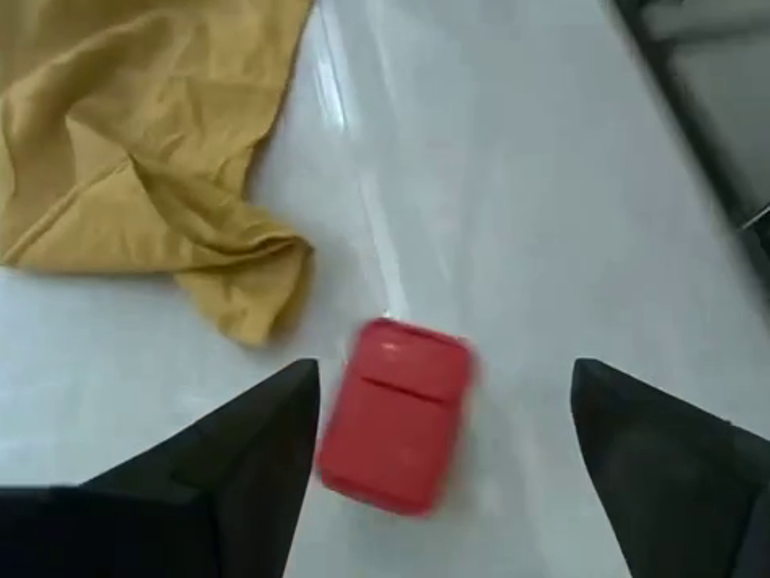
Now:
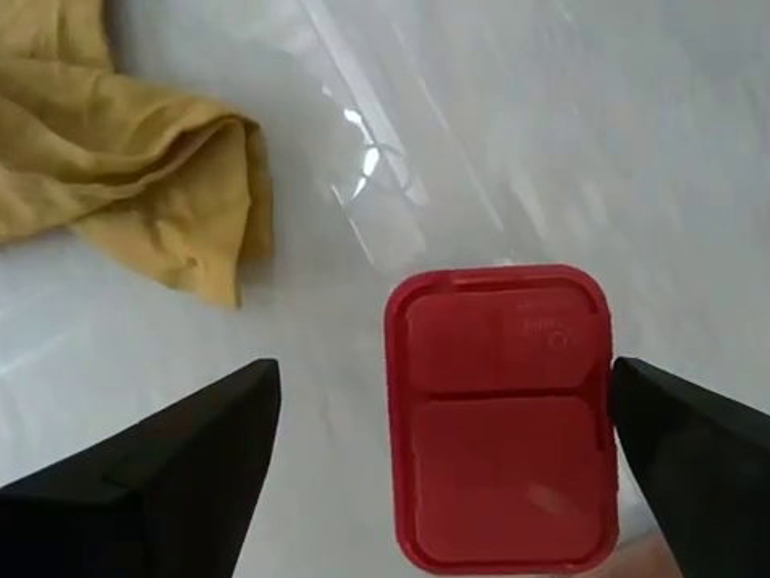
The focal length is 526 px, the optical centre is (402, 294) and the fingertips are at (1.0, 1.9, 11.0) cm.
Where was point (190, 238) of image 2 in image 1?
[249, 298]
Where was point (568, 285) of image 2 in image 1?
[457, 347]
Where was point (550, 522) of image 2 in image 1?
[404, 471]
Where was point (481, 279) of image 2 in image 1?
[411, 329]
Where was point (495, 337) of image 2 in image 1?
[409, 359]
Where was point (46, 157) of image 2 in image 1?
[188, 228]
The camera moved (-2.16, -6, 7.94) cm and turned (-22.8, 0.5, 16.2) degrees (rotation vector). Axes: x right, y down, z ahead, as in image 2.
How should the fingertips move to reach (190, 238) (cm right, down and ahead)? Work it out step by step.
Same point in image 1: (249, 298)
Lens distortion: small
Corrected for the turn = (249, 298) rotated by (22.8, -0.5, -16.2) degrees = (211, 129)
Shift in y = 129 − 238 = -109 px
Pixels from centre = 129 − 294 = -165 px
Depth = (focal length × move down − pixels from centre × move ahead) ÷ shift = (526 × (-6) − (-165) × 7.94) ÷ (-109) = (-3156 − (-1310.1)) ÷ (-109) = -1845.9 ÷ (-109) = 16.9 cm
Right of the camera = (x − centre x) × depth ÷ focal length = (190 − 402) × 16.9 ÷ 526 = -6.8 cm
Down from the camera = (y − centre y) × depth ÷ focal length = (238 − 294) × 16.9 ÷ 526 = -1.8 cm
From the fingertips = (right, down, depth) − fingertips = (-6.8, -1.8, 16.9) − (1.0, 1.9, 11.0) = (-7.8, -3.7, 5.9) cm
Between the fingers? no
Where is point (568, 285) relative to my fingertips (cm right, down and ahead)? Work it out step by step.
Same point in image 1: (457, 347)
Lens distortion: small
Corrected for the turn = (457, 347) rotated by (22.8, -0.5, -16.2) degrees = (437, 118)
Shift in y = 118 − 285 = -167 px
Pixels from centre = 118 − 294 = -176 px
Depth = (focal length × move down − pixels from centre × move ahead) ÷ shift = (526 × (-6) − (-176) × 7.94) ÷ (-167) = (-3156 − (-1397.44)) ÷ (-167) = -1758.56 ÷ (-167) = 10.5 cm
Right of the camera = (x − centre x) × depth ÷ focal length = (568 − 402) × 10.5 ÷ 526 = 3.3 cm
Down from the camera = (y − centre y) × depth ÷ focal length = (285 − 294) × 10.5 ÷ 526 = -0.2 cm
From the fingertips = (right, down, depth) − fingertips = (3.3, -0.2, 10.5) − (1.0, 1.9, 11.0) = (2.3, -2.1, -0.5) cm
Between the fingers? no
